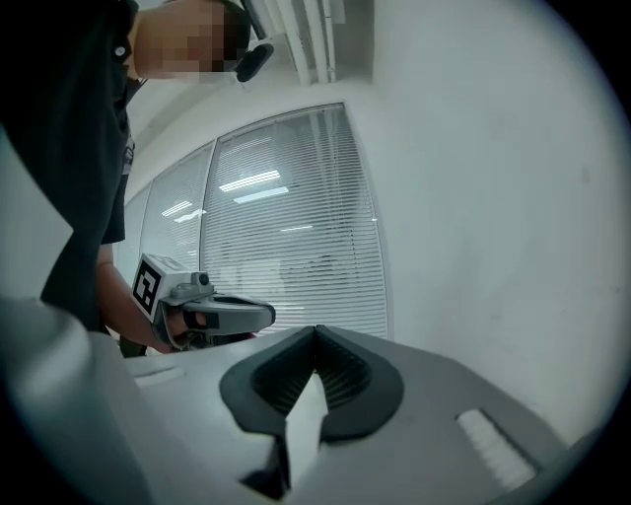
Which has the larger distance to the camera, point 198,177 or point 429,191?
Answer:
point 198,177
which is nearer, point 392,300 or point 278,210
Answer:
point 392,300
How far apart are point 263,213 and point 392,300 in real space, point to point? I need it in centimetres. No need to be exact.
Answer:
approximately 83 centimeters
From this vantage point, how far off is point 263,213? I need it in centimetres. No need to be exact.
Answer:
approximately 82 centimeters
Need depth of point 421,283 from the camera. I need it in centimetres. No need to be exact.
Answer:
approximately 61 centimeters
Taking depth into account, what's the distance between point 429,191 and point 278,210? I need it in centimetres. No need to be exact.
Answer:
approximately 82 centimeters
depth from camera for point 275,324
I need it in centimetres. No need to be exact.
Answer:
approximately 72 centimeters
